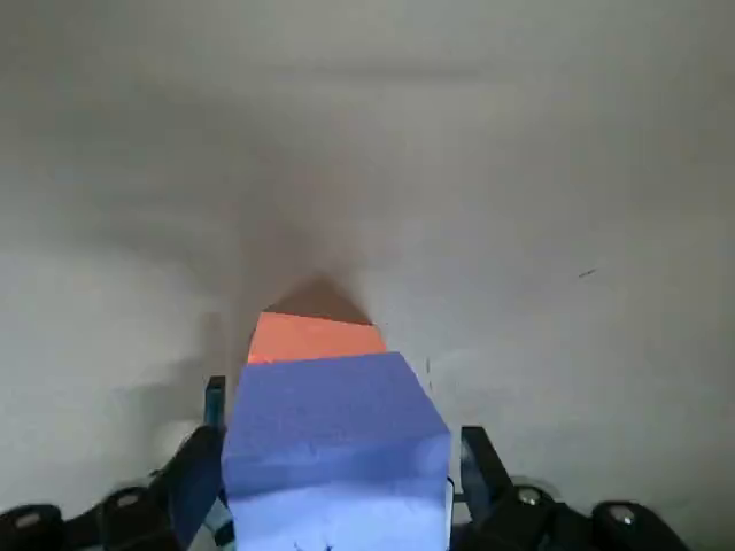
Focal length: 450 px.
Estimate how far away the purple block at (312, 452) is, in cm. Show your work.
Physical span: about 5.7 cm
Endpoints: (223, 452), (448, 452)
Span in the image = 448 - 223 = 225 px
Depth = focal length * physical span / span in the image = 450 * 5.7 / 225 = 11.4 cm
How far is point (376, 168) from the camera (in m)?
0.218
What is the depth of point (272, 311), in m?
0.223
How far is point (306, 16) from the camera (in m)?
0.200
